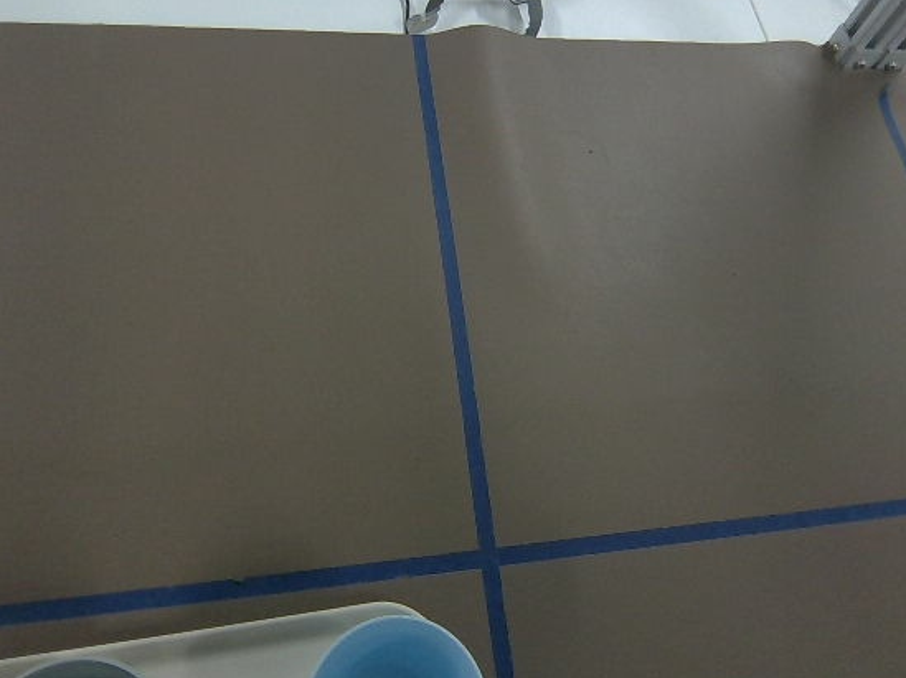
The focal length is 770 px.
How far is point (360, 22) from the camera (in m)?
0.74
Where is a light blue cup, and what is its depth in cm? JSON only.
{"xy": [395, 655], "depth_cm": 36.6}
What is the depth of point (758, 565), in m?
0.46
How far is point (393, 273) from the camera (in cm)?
50.2
